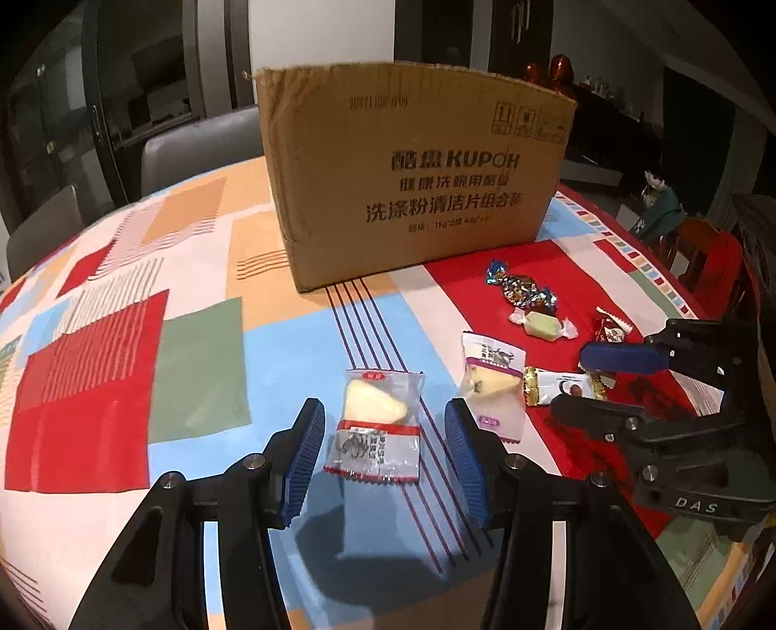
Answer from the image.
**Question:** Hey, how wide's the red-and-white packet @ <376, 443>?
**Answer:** 39 mm.

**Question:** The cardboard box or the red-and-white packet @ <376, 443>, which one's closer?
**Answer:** The red-and-white packet.

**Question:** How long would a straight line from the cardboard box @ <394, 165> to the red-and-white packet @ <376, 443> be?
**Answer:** 153 mm.

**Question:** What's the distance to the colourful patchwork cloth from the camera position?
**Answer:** 176 mm.

